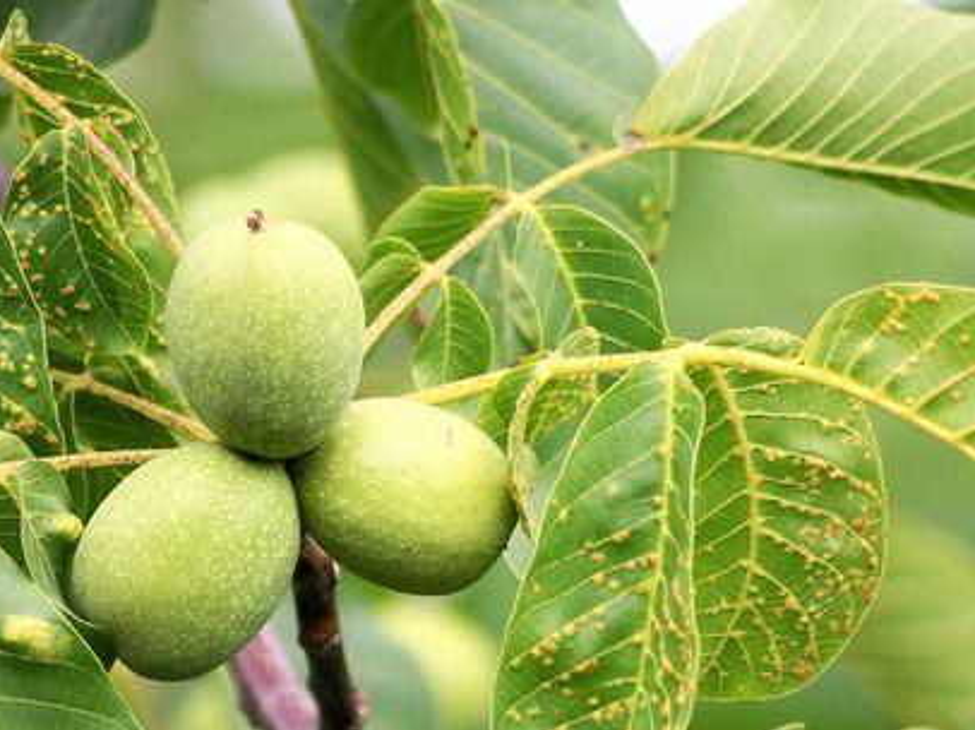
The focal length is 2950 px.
Q1. Could you tell me the width of the green walnut @ (265, 334)? Round it.
A1. roughly 0.04 m

Q2. depth from camera for the green walnut @ (265, 334)
Round it.
A2. roughly 0.55 m

